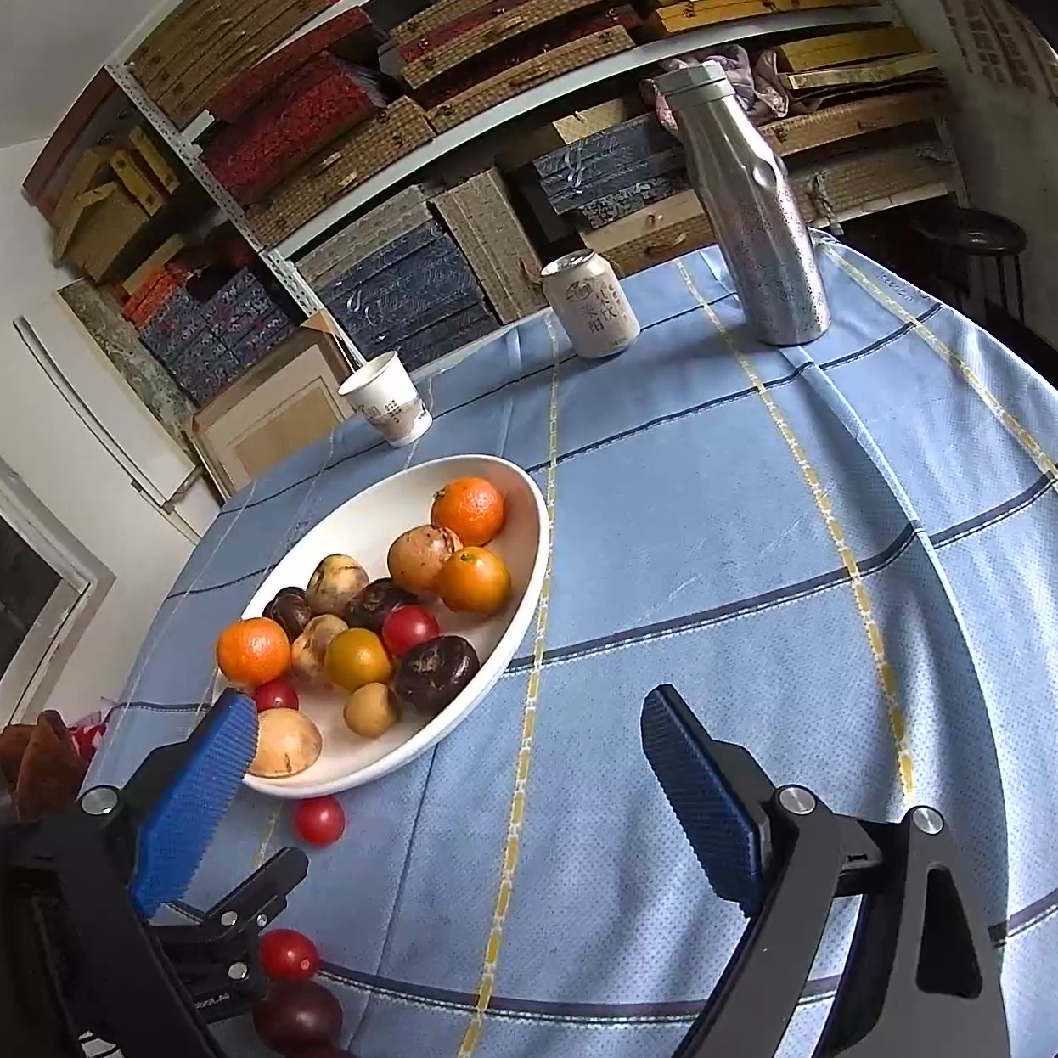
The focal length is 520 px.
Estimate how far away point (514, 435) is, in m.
0.423
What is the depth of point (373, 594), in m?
0.315
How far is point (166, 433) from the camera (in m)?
1.522
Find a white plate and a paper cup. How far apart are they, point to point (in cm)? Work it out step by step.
White plate: at (361, 528), depth ≈ 41.0 cm
Paper cup: at (385, 394), depth ≈ 49.8 cm
Offset in the image plane ≈ 13.7 cm
Depth offset = 49.8 − 41.0 = 8.8 cm
Total distance = √(offset in the image plane² + depth offset²) = √(13.7² + 8.8²) = 16.3 cm
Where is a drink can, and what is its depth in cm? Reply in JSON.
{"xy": [582, 290], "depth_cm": 38.6}
